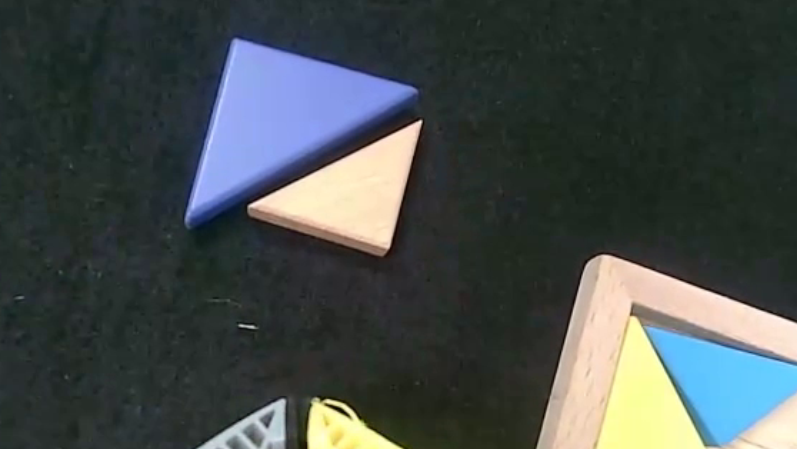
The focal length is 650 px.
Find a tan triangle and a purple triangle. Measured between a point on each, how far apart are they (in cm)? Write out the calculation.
Tan triangle: pixel (344, 192), depth ≈ 16.1 cm
Purple triangle: pixel (280, 120), depth ≈ 16.2 cm
Difference across the image ≈ 2.4 cm
Depth difference = 16.2 - 16.1 = 0.1 cm
Distance = √(difference across the image² + depth difference²) = √(2.4² + 0.1²) = 2.4 cm
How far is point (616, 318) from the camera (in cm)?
16.3
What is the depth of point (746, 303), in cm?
17.3
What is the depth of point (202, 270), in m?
0.160
